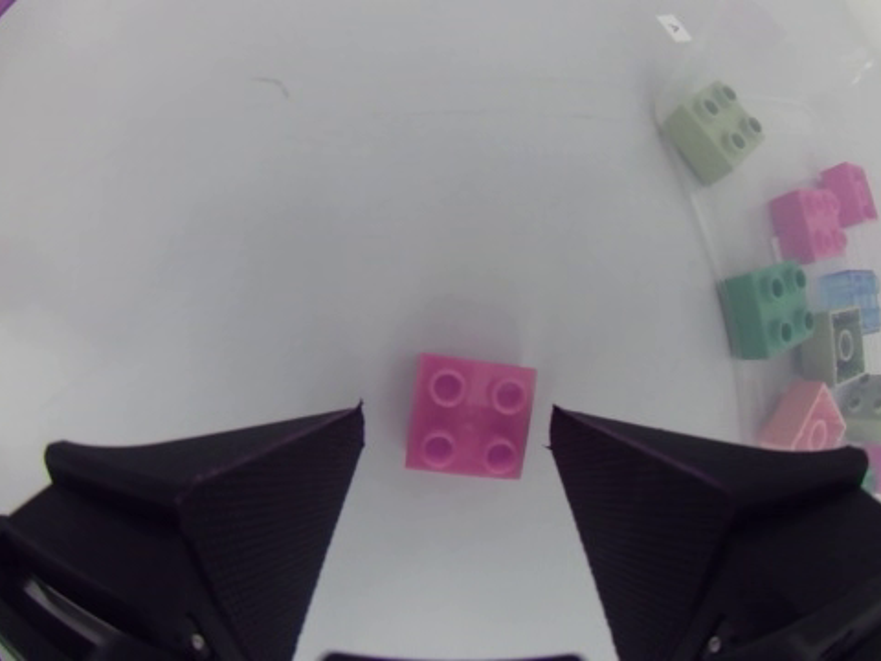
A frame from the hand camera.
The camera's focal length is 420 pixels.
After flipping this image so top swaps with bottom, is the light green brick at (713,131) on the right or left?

Right.

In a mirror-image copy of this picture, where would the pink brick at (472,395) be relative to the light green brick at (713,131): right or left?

Right.

